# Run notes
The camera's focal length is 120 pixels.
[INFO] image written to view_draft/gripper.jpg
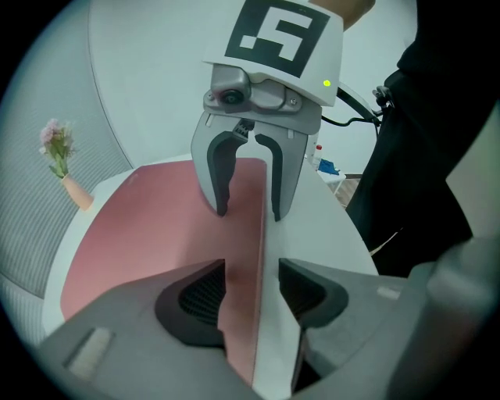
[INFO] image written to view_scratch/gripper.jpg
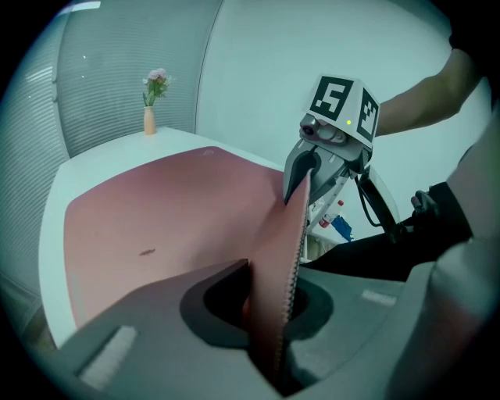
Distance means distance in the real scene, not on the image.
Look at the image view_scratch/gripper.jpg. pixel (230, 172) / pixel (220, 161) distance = 6.3 centimeters
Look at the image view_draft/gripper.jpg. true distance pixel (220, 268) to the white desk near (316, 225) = 12.6 centimeters
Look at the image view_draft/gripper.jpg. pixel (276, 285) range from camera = 9.7 centimeters
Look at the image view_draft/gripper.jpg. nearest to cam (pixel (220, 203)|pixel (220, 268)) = pixel (220, 268)
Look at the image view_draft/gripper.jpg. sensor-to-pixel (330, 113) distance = 96.4 centimeters
